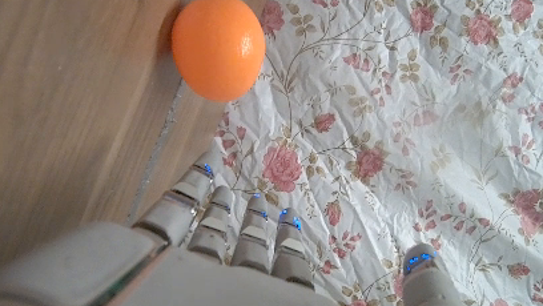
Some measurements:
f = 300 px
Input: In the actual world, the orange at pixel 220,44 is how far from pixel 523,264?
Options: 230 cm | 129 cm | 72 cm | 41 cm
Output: 72 cm
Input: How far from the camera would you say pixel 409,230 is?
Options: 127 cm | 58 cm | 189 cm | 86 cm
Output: 58 cm
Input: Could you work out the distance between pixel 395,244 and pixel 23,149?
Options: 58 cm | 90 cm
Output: 58 cm
